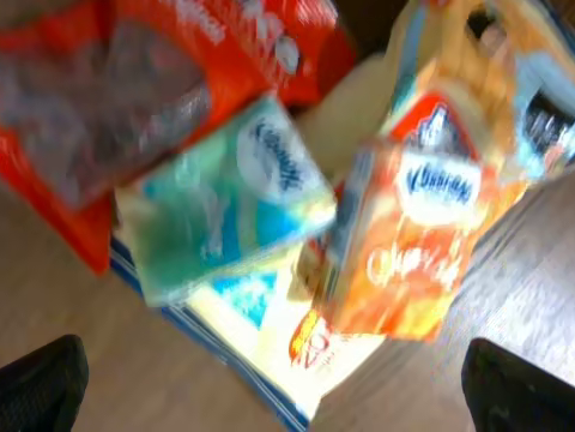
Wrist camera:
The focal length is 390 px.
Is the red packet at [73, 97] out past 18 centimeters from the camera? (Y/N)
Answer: N
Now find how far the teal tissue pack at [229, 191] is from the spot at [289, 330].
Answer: Somewhere around 7 centimeters.
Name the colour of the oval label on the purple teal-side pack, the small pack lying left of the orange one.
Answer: The pack is teal, not purple; its oval is white
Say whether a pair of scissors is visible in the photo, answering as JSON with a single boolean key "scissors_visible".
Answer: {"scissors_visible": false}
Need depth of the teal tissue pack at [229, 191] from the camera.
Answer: Close to 14 centimeters.
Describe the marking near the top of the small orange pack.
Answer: White oval with blue lettering
